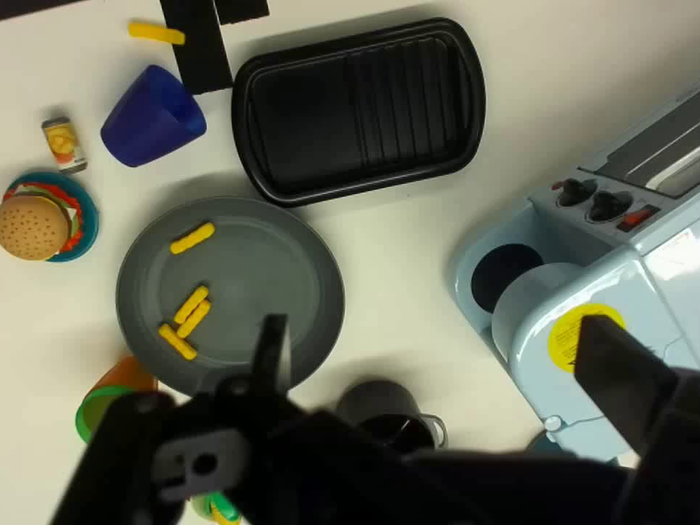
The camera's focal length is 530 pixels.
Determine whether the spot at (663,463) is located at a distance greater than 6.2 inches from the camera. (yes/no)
no
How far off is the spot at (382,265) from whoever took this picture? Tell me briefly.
Looks like 24.9 inches.
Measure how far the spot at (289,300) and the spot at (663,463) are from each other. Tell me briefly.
Roughly 21.7 inches in a straight line.
